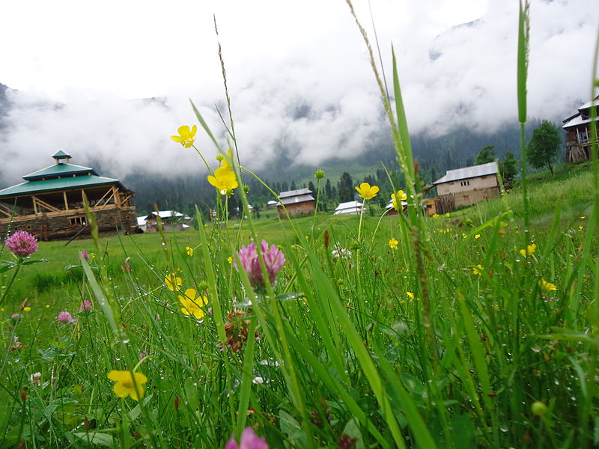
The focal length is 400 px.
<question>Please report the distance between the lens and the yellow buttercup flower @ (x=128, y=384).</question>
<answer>0.245 metres</answer>
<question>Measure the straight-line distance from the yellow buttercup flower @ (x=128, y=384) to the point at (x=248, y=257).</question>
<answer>0.106 metres</answer>
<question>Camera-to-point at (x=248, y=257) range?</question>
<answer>0.247 metres</answer>
